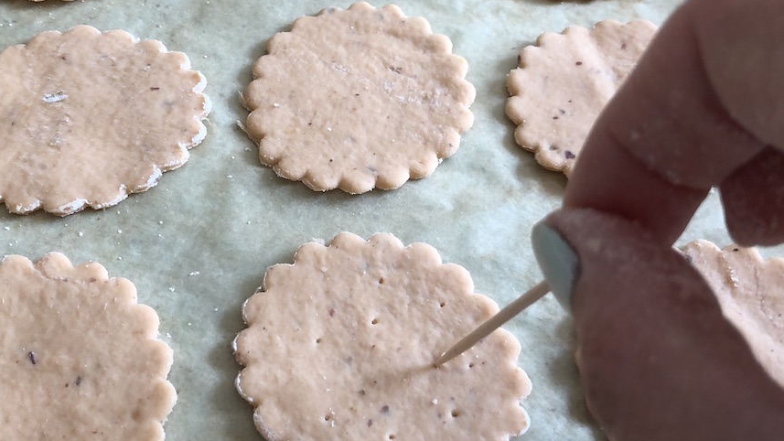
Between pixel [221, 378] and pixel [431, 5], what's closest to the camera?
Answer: pixel [221, 378]
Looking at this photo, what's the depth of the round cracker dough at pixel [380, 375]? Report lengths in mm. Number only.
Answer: 253
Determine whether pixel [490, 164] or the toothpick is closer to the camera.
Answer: toothpick
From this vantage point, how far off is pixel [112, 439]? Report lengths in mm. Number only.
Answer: 242
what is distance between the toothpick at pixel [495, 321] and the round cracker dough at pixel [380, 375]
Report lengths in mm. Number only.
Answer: 35
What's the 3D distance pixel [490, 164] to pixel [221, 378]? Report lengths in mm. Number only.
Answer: 78
